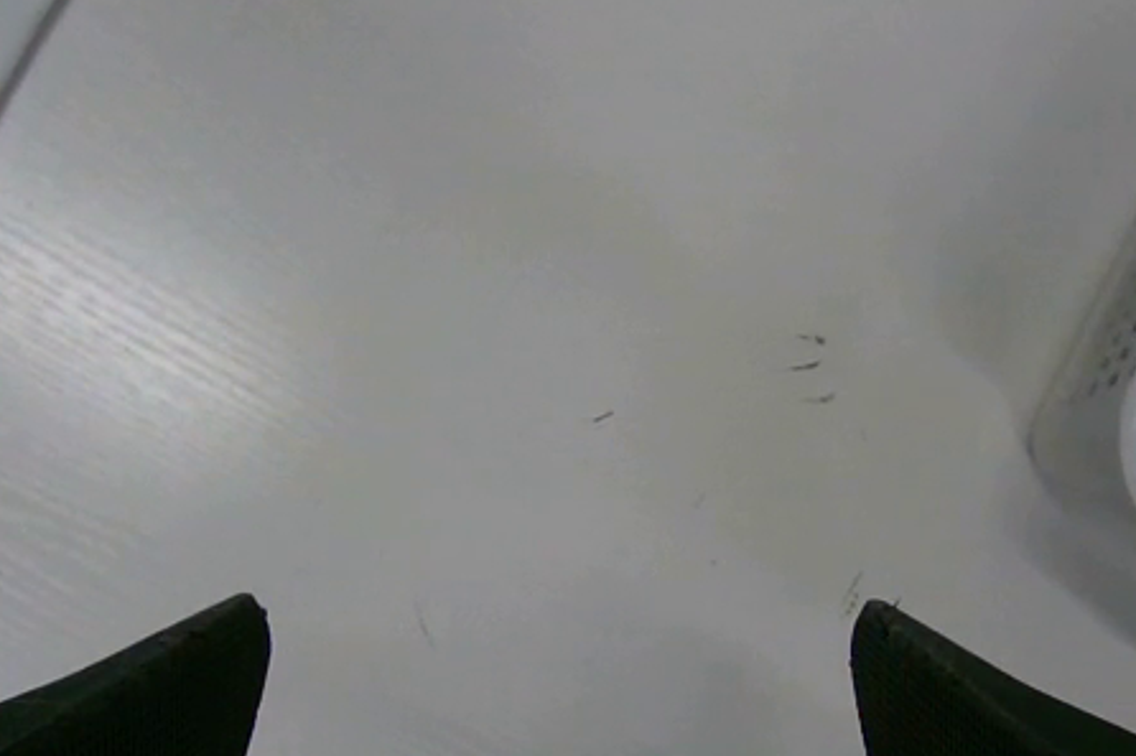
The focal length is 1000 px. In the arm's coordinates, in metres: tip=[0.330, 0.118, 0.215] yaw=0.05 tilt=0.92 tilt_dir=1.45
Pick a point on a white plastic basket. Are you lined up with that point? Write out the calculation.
White plastic basket: at (1101, 421)
Spot straight below the gripper: (452, 565)
Error right in the image ≈ 0.200 m
Error up in the image ≈ 0.048 m
Image right, in the arm's axes = (cos(yaw), sin(yaw)) = (cos(0.05), sin(0.05)) = (0.999, 0.050)
Image up, in the arm's axes = (-sin(yaw), cos(yaw)) = (-0.050, 0.999)
Move = error right × image right + error up × image up = 0.200 × (0.999, 0.050) + 0.048 × (-0.050, 0.999) = (0.197, 0.058) m
New position = tip + move = (0.330, 0.118) + (0.197, 0.058) = (0.527, 0.176) m
Length of the move = √(0.197² + 0.058²) = 0.205 m
Lined up (within 0.02 m)? 0.205 ≥ 0.02, so no
